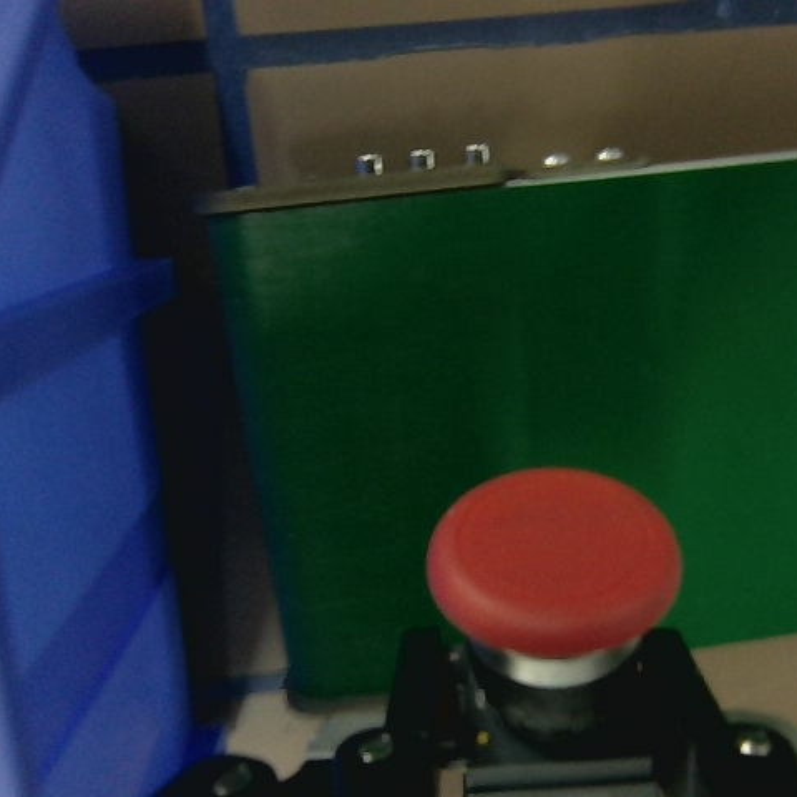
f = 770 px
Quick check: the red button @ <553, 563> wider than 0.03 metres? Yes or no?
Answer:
Yes.
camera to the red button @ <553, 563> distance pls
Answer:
Approx. 13.1 centimetres.
